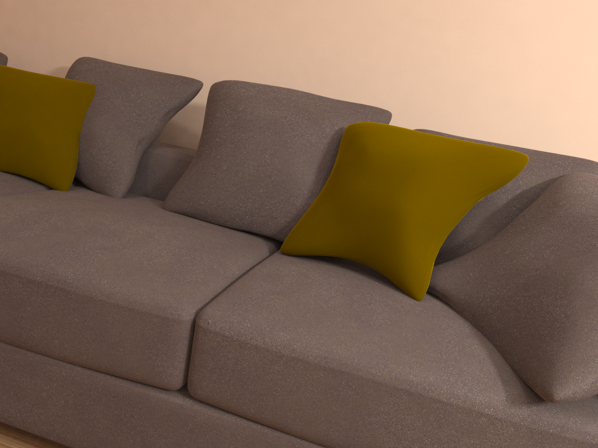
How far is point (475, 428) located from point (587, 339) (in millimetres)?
297

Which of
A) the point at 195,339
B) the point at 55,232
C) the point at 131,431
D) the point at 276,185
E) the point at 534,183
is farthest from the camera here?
the point at 276,185

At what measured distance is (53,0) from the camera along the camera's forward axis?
2769 mm

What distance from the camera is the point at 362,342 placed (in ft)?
3.96

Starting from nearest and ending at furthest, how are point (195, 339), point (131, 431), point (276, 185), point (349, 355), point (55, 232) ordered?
point (349, 355) → point (195, 339) → point (131, 431) → point (55, 232) → point (276, 185)

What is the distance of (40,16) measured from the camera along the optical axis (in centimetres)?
281

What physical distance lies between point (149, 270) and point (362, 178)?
2.30 feet

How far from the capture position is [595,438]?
3.44 feet

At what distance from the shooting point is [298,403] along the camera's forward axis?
120cm

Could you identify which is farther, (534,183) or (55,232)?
(534,183)

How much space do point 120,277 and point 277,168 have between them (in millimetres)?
745

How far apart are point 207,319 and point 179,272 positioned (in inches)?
9.2

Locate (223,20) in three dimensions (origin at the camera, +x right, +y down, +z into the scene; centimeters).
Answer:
(-37, -101, 256)

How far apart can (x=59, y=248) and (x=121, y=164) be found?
0.80 meters

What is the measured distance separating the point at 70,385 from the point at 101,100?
1310mm

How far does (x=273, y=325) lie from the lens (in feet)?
4.02

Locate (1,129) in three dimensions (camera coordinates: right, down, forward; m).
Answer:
(-1.20, -0.38, 2.10)

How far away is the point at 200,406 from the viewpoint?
50.6 inches

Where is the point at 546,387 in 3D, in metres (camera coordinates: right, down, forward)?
(0.50, 0.33, 1.04)

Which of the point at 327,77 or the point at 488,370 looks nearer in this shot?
the point at 488,370

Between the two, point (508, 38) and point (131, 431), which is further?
point (508, 38)

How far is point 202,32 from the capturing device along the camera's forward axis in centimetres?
260

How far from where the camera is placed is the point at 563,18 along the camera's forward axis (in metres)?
2.19
